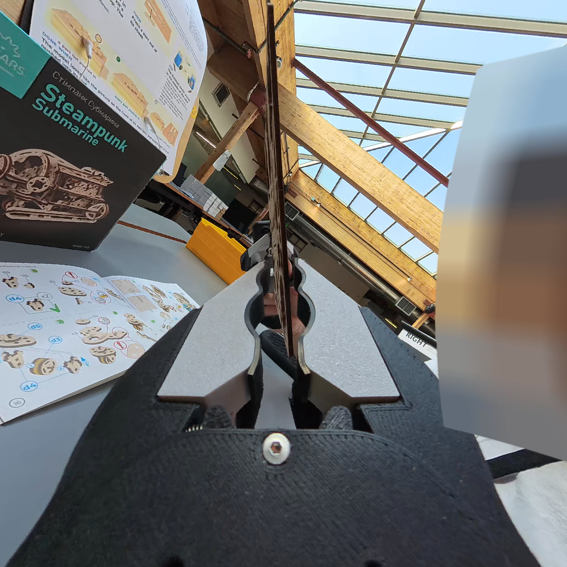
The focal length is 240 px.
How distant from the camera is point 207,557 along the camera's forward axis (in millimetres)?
38

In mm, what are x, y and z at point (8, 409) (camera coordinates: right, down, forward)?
(-156, 71, 134)

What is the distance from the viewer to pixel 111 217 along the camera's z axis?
32.0 cm

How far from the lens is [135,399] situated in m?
0.064

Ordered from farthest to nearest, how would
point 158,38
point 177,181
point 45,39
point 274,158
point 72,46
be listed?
point 177,181, point 158,38, point 72,46, point 45,39, point 274,158

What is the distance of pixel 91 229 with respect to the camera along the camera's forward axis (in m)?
0.307

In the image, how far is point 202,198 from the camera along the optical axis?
3.310 m

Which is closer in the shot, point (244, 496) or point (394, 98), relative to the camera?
point (244, 496)

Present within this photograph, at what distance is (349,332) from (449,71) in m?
6.246

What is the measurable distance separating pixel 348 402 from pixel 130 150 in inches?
13.34

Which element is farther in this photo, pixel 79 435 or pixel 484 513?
pixel 79 435

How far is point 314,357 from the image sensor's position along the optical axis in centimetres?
7.5

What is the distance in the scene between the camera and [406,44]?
13.480 feet

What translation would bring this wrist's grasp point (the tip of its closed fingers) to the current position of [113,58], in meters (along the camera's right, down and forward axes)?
(-0.251, -0.320, 0.200)

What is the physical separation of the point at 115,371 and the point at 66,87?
235 mm

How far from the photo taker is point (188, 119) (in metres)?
0.539

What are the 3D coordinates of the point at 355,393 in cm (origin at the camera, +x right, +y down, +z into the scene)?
(2.0, 3.0, 6.4)

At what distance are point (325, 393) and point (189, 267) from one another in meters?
0.590

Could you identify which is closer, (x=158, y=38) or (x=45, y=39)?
(x=45, y=39)

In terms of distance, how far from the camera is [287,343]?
14.5cm

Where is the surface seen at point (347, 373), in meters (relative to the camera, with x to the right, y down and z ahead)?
(0.019, 0.026, 0.070)

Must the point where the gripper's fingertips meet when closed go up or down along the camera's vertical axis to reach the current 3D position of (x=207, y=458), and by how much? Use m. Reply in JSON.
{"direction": "down", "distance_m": 0.050}

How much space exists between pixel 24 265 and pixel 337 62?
6.397m

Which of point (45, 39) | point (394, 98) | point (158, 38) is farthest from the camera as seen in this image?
point (394, 98)

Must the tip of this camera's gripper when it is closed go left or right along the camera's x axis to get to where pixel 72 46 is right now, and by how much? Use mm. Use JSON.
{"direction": "left", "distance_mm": 269}

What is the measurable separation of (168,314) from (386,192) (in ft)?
16.139

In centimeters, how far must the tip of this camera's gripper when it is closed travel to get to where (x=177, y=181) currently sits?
414.2
